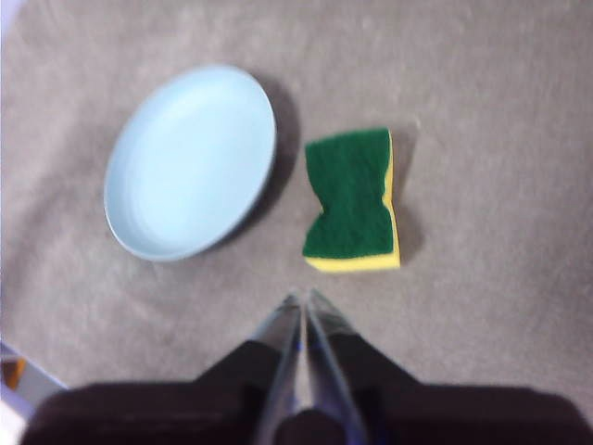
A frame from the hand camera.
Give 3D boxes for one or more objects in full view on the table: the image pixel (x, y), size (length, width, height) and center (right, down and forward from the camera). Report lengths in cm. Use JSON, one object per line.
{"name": "green and yellow sponge", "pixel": [350, 174], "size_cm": [10.0, 6.6, 3.7], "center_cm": [4.4, -1.3, 31.3]}
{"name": "light blue plate", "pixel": [195, 157], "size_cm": [19.9, 19.5, 2.3], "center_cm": [-11.1, -6.3, 42.2]}

